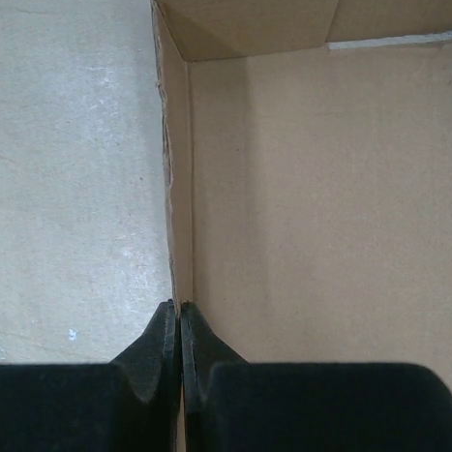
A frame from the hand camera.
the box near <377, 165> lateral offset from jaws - right: 8.0cm
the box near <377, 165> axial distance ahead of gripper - 5.0cm
